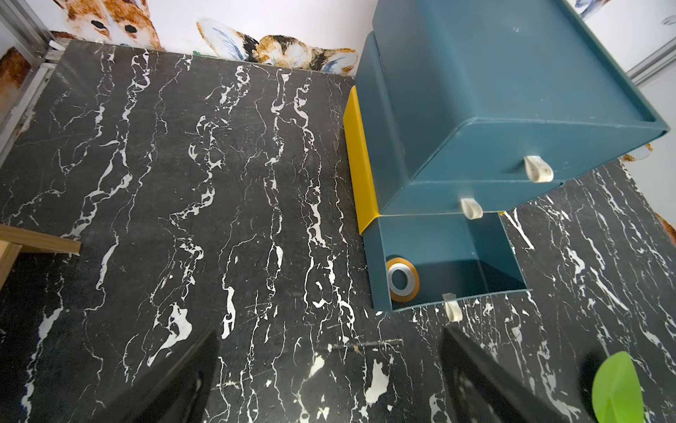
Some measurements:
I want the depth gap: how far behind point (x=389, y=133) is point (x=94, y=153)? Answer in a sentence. Subtracting the depth of point (x=389, y=133) from that of point (x=94, y=153) gives 0.082 meters.
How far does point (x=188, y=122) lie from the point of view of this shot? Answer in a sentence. The picture puts point (x=188, y=122) at a depth of 0.364 meters.
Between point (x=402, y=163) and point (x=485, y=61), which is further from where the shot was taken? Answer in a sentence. Between point (x=402, y=163) and point (x=485, y=61), the one that lies farther from the camera is point (x=402, y=163).
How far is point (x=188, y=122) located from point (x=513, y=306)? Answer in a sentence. Point (x=188, y=122) and point (x=513, y=306) sit about 0.551 meters from each other.
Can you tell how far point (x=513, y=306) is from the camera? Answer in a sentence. The z-distance from the camera to point (x=513, y=306) is 0.346 meters.
